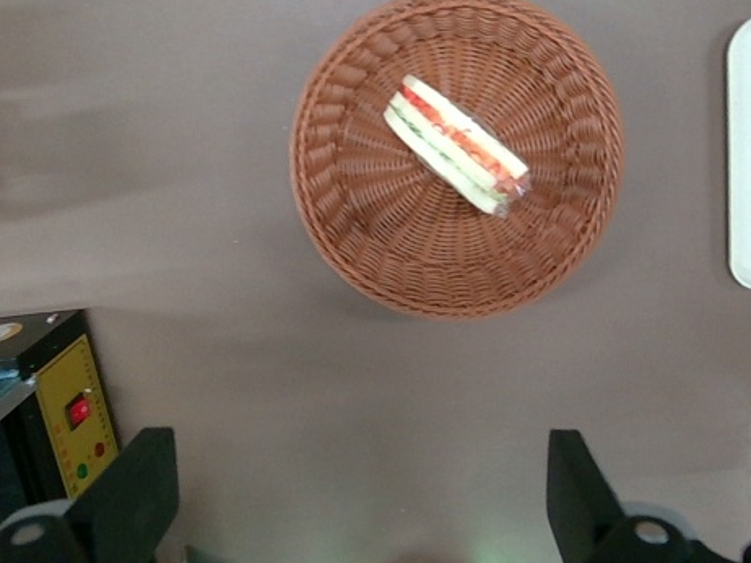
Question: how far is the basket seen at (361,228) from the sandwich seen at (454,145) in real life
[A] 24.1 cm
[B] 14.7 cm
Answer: [B]

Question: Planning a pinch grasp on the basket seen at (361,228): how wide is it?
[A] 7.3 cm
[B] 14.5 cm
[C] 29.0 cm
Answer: [C]

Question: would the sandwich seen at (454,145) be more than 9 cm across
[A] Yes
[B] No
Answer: [B]

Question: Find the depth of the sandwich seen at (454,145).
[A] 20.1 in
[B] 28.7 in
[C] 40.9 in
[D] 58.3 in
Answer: [A]

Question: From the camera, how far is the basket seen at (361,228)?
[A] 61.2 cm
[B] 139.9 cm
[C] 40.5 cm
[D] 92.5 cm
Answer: [A]

